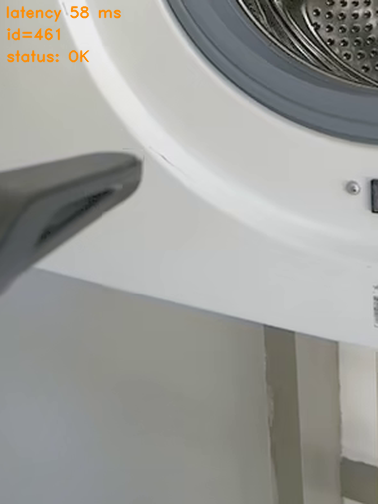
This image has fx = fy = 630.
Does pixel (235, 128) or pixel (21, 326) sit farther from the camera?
Pixel (21, 326).
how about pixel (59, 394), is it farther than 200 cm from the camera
No.
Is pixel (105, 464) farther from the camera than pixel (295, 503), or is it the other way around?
Pixel (295, 503).
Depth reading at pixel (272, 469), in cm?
142.7 cm.
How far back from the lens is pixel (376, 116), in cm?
33.9 cm.
